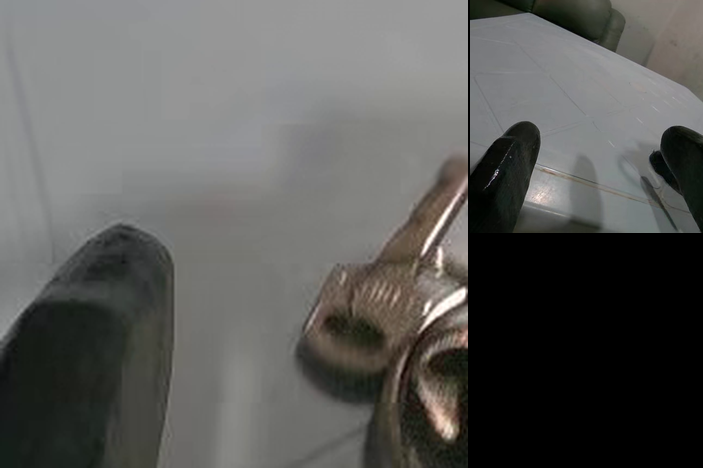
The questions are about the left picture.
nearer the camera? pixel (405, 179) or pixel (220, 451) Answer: pixel (220, 451)
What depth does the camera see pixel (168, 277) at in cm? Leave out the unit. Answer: 10.9
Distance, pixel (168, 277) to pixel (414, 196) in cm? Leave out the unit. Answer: 3.9
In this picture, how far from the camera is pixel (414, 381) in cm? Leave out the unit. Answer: 10.6
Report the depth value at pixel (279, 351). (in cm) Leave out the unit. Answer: 11.3
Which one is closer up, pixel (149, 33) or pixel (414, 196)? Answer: pixel (414, 196)
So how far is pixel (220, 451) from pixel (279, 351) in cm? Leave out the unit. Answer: 1.5
